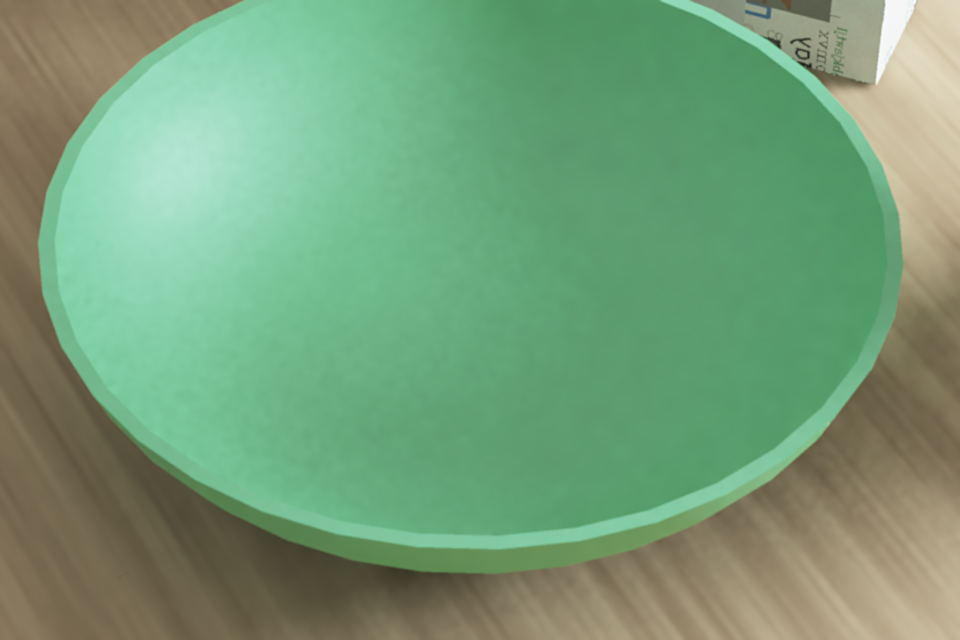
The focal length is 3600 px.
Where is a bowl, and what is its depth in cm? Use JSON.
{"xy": [471, 270], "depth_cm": 70.9}
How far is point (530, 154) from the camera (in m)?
0.725
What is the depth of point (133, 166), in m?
0.696
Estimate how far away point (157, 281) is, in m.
0.690
